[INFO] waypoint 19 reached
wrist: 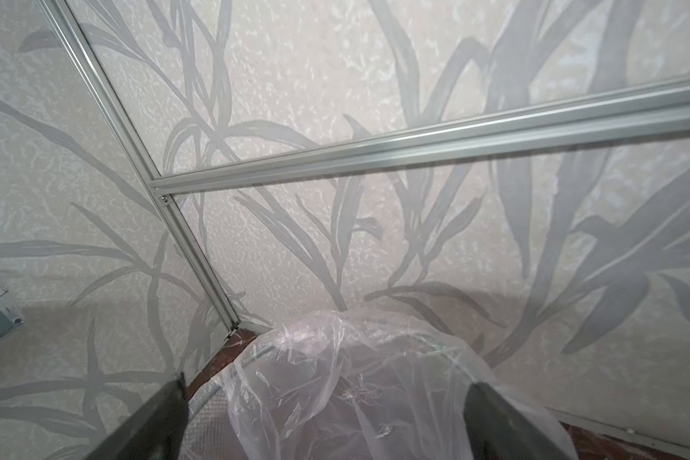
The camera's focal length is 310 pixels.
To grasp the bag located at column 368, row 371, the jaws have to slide right.
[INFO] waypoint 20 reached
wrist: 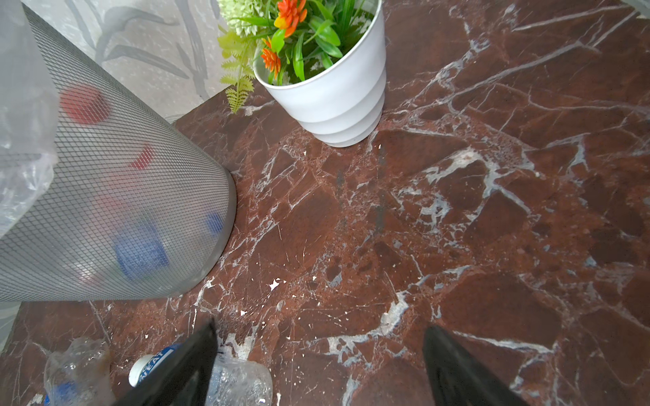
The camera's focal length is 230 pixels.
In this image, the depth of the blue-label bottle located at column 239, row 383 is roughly 22.7 cm.
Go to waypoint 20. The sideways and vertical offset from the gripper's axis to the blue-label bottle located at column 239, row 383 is 7.5 cm left and 16.3 cm down.
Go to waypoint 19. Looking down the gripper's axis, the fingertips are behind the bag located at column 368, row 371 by 12.9 cm.
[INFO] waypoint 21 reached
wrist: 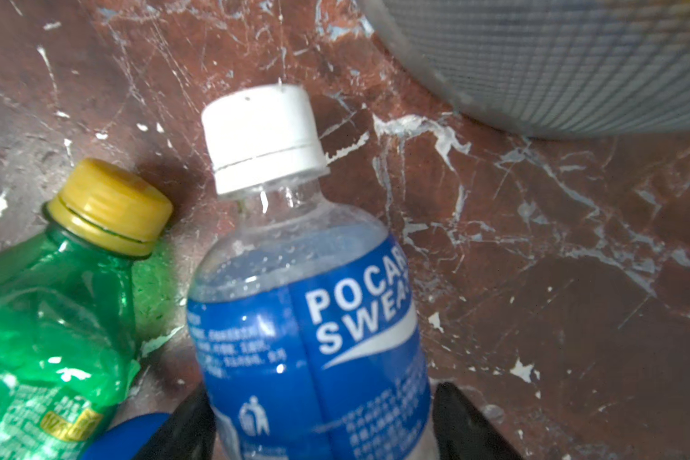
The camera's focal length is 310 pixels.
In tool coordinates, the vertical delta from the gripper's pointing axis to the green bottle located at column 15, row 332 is 2.3 cm up.
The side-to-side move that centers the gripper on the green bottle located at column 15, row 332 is 8.5 cm left.
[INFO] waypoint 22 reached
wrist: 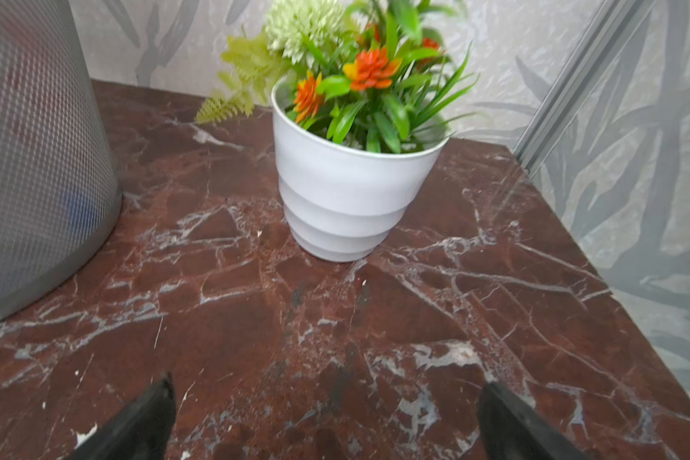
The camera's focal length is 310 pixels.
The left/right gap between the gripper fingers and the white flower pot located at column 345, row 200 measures 1.8 cm right.
